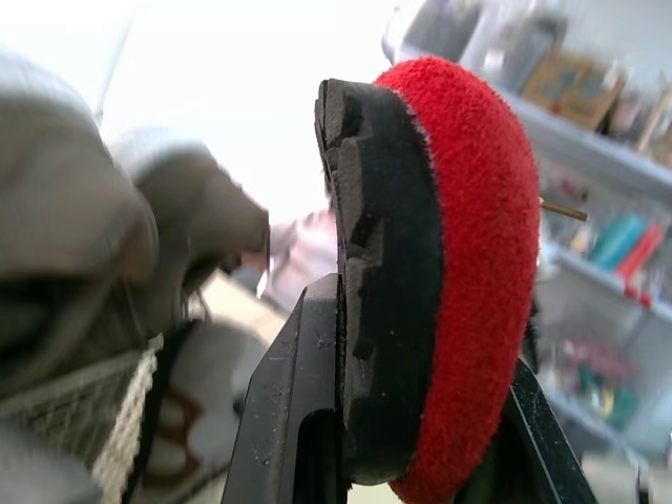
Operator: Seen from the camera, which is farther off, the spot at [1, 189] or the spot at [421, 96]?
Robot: The spot at [1, 189].
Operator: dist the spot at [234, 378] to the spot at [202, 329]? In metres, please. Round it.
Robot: 0.03 m.
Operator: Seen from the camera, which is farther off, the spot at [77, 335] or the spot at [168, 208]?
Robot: The spot at [168, 208].
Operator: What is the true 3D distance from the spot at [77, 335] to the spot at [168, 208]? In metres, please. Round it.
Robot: 0.08 m.
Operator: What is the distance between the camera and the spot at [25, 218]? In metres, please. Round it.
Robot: 0.12 m.
